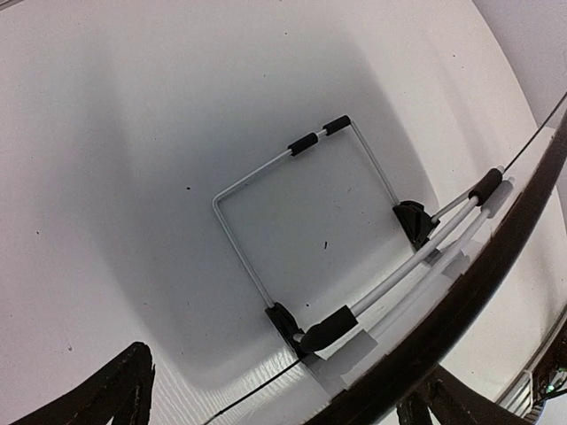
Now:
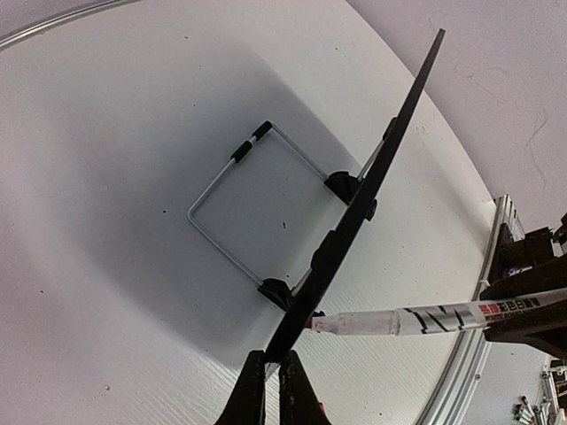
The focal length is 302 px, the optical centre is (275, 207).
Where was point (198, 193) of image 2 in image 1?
[234, 178]
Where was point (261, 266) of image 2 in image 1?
[280, 285]
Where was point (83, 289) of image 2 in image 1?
[76, 245]
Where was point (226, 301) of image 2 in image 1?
[223, 310]
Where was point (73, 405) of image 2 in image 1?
[33, 351]
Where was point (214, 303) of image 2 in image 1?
[210, 308]
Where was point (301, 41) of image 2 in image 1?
[414, 37]
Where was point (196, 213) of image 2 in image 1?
[223, 202]
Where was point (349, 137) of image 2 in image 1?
[440, 162]
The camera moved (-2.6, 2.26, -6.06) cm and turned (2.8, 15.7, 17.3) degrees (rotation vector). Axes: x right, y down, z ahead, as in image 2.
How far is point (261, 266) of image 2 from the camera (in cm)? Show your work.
Match in image 1: (280, 285)
Lens distortion: small
With the camera's turn undone = (280, 285) rotated by (-2.8, -15.7, -17.3) degrees = (223, 310)
Shift in y = 310 - 266 = 44 px
Pixels from centre = 310 - 207 = 103 px
Depth = (focal length * move down - pixels from centre * move ahead) / shift = (302 * 2.26 - 103 * (-6.06)) / 44 = (682.52 - (-624.18)) / 44 = 1306.7 / 44 = 29.7 cm
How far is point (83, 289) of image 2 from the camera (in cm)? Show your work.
Match in image 1: (76, 245)
Lens distortion: too large to triangulate
Estimated depth: about 21.1 cm
